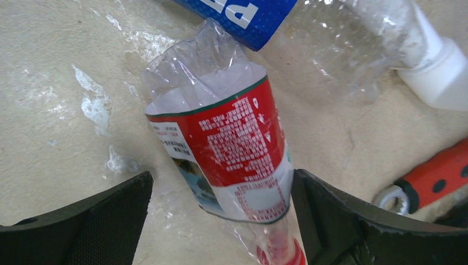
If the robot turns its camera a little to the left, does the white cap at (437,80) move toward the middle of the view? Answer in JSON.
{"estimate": "no"}
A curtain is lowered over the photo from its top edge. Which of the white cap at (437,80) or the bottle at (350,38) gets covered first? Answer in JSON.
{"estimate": "the bottle"}
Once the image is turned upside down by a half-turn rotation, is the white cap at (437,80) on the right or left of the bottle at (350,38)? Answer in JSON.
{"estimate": "left"}
